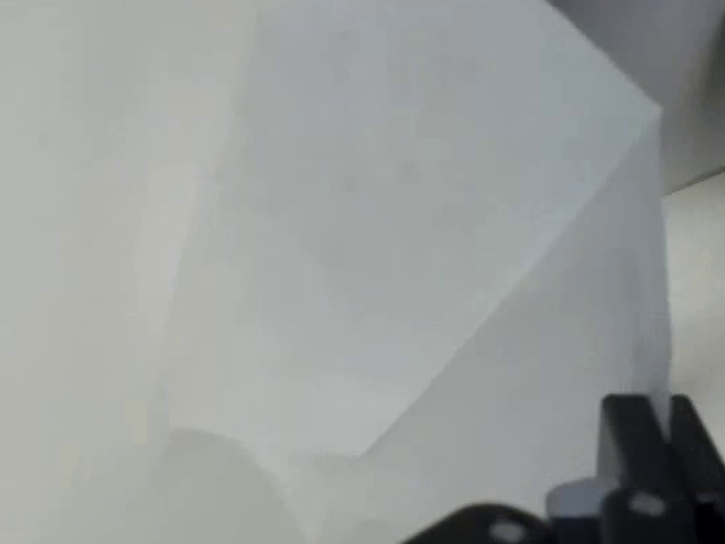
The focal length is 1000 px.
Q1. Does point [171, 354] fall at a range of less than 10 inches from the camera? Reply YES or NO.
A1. NO

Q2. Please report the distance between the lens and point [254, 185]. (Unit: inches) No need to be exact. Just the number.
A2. 15

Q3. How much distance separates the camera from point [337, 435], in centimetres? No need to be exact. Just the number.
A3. 43

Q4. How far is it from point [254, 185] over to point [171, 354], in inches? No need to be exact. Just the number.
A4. 3

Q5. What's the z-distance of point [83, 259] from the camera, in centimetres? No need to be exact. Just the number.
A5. 38

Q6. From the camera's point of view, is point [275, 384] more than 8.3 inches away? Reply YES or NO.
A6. YES

